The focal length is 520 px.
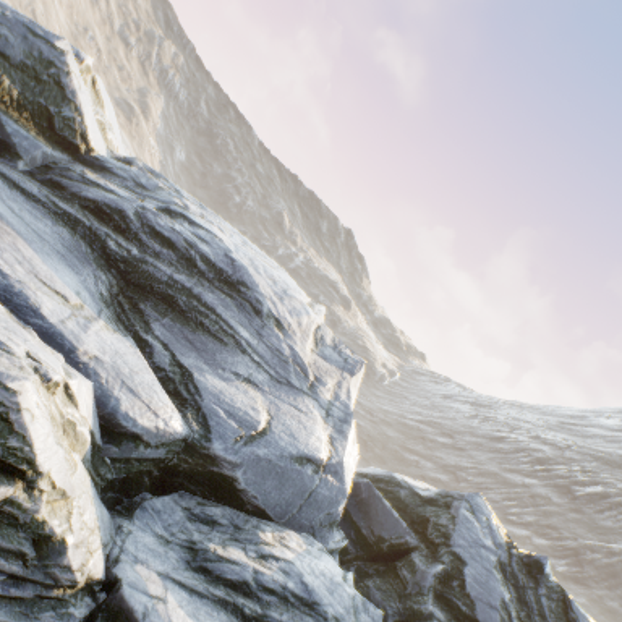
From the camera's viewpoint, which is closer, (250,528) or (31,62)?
(250,528)

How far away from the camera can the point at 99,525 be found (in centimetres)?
814

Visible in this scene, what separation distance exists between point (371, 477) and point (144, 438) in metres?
14.5

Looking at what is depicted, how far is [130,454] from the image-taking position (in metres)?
9.58

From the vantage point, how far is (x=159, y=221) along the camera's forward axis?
15697 mm

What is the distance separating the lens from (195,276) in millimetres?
15593

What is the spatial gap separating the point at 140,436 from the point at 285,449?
414cm

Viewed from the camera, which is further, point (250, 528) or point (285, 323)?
point (285, 323)

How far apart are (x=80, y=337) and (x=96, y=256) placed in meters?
4.70

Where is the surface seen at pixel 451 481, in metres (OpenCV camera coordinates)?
(21.12, 26.67, 80.81)

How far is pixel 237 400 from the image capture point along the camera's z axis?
1281 cm

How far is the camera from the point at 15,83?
15.8 m

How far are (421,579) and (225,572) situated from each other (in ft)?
25.4

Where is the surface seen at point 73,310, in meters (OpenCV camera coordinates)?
(-5.10, -0.02, 10.58)

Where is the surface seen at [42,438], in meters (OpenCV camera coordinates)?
(-3.64, 1.71, 6.42)

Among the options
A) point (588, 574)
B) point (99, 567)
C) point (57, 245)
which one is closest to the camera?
point (99, 567)

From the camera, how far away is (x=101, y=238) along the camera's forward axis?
14231mm

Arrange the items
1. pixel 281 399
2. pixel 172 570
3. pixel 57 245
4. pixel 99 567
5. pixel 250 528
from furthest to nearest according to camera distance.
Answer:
pixel 281 399
pixel 57 245
pixel 250 528
pixel 172 570
pixel 99 567

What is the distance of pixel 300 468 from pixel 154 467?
145 inches

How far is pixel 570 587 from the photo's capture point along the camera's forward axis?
65.8 meters

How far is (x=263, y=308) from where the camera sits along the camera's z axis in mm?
16364

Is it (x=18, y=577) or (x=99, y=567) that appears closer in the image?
(x=18, y=577)

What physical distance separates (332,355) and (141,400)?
974 cm
